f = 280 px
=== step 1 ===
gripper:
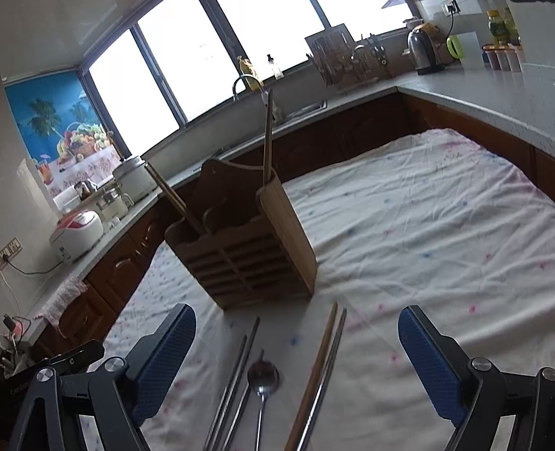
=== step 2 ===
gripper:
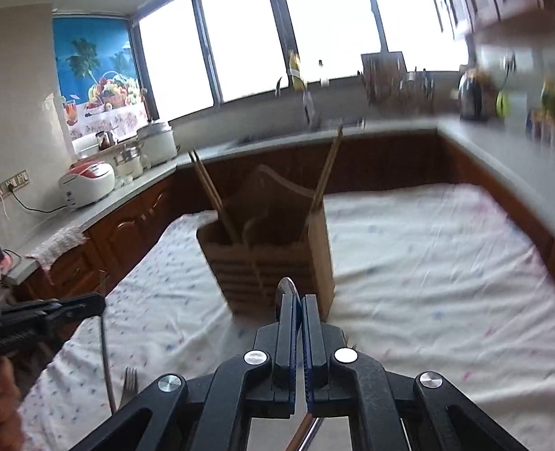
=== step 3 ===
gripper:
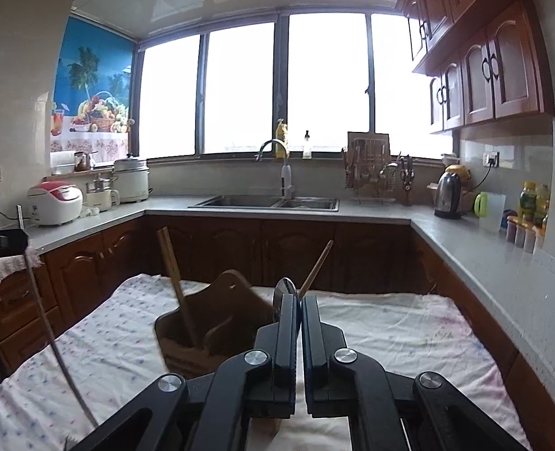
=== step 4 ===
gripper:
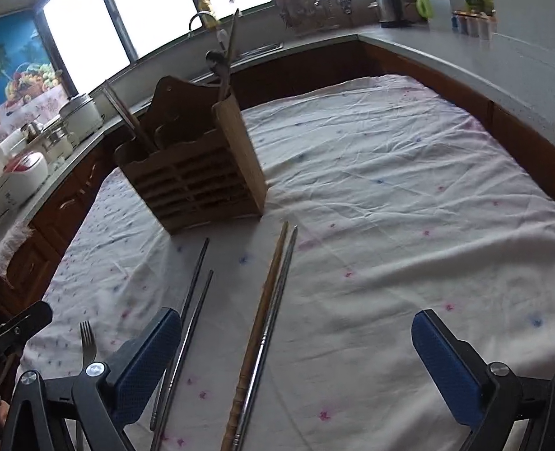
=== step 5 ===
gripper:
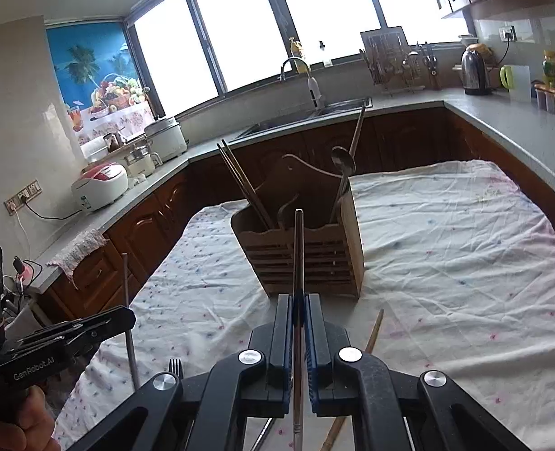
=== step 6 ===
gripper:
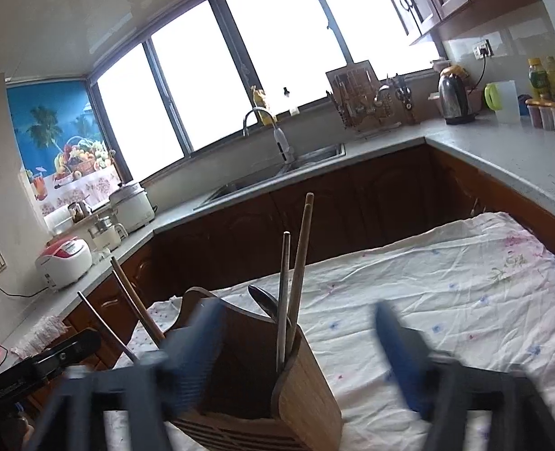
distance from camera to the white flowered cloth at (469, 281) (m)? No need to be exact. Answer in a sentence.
In this image, the depth of the white flowered cloth at (469, 281) is roughly 0.3 metres.
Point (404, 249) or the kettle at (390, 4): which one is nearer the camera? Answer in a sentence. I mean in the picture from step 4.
In the comparison between point (404, 249) and the kettle at (390, 4), the closer to the camera is point (404, 249).
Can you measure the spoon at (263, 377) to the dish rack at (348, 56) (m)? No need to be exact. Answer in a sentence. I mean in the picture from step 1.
The estimated distance from the dish rack at (348, 56) to the spoon at (263, 377) is 1.6 metres.
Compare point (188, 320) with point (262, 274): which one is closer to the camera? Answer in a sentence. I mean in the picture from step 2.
Of point (188, 320) and point (262, 274), the lower depth value goes to point (262, 274).
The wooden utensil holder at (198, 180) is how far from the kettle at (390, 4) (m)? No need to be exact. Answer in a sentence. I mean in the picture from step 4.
The kettle at (390, 4) and the wooden utensil holder at (198, 180) are 1.3 metres apart.
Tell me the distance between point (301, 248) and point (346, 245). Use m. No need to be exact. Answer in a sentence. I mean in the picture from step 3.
A straight line from point (301, 248) to point (346, 245) would be 0.2 metres long.
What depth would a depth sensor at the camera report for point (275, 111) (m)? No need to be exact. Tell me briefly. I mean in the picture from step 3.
Measured from the camera, point (275, 111) is 1.9 metres away.
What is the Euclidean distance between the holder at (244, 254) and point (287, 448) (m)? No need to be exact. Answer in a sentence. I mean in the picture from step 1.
Measured point to point, the holder at (244, 254) and point (287, 448) are 0.2 metres apart.
